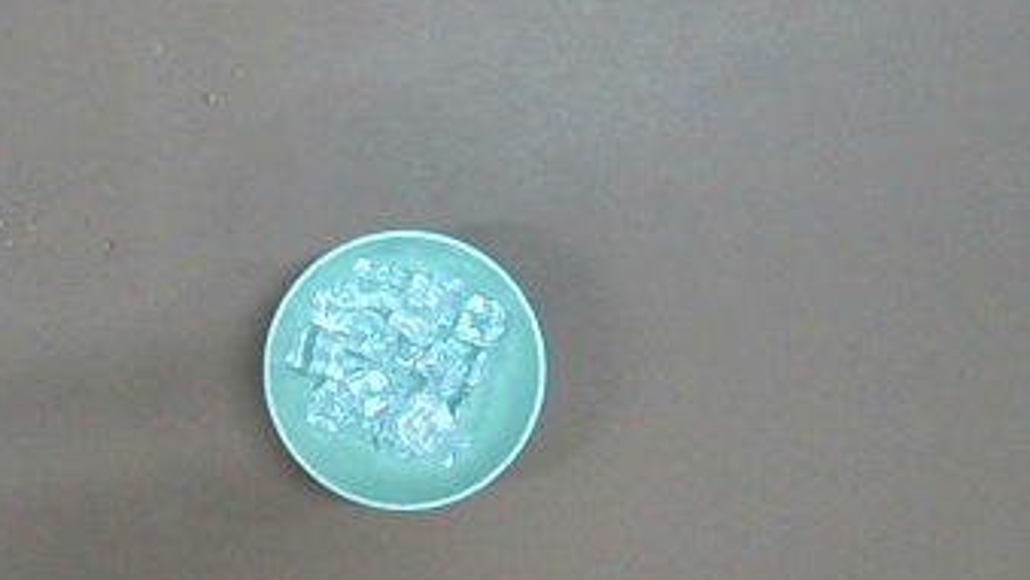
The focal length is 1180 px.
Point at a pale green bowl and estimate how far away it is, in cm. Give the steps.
Pixel: (499, 417)
Edges: (265, 370), (545, 370)
Size in the image = 545 − 265 = 280 px
True size ≈ 13.7 cm
Distance = focal length × true size / size in the image = 1180 × 13.7 / 280 = 57.7 cm
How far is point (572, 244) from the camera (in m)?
0.61
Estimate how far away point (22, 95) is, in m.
0.61
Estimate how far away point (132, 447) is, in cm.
61.7
